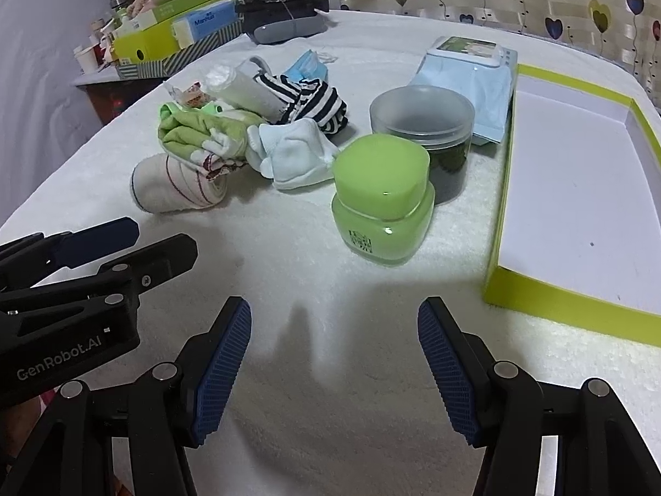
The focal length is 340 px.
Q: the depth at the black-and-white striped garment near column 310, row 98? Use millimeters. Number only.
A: 235
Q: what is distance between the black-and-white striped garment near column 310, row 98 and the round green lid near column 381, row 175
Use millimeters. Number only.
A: 103
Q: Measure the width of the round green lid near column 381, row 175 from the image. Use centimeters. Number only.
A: 4.9
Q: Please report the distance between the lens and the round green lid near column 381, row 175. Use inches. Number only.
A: 6.5
